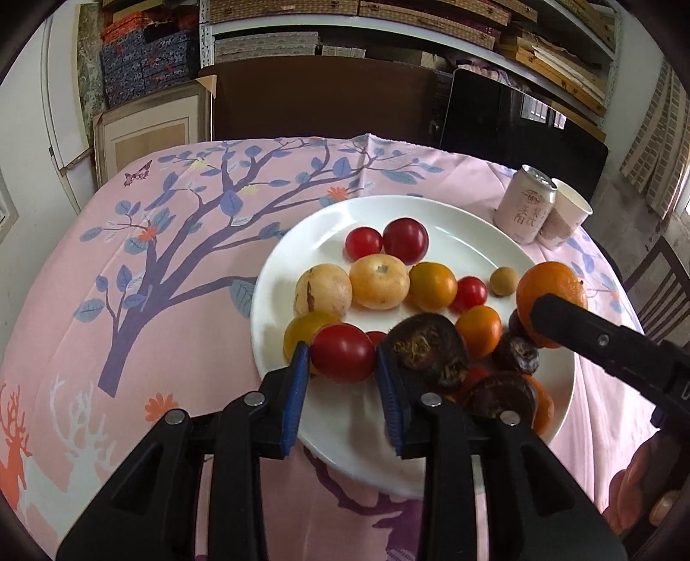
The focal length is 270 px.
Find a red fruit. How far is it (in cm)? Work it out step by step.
Position in the image: (406, 238)
Opposite edges: (385, 228), (426, 251)
Size in pixels = sqrt((426 - 385)^2 + (251 - 228)^2) = 47 px
Real size ≈ 3.9 cm
Distance = focal length * real size / size in pixels = 270 * 3.9 / 47 = 22.4 cm
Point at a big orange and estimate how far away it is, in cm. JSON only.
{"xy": [550, 277], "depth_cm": 10.5}
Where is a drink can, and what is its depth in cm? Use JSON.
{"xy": [528, 201], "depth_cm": 24.5}
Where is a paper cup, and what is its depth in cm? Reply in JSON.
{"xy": [556, 226], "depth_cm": 26.0}
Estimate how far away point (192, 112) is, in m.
0.720
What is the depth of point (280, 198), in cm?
29.4
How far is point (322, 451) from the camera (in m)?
0.108
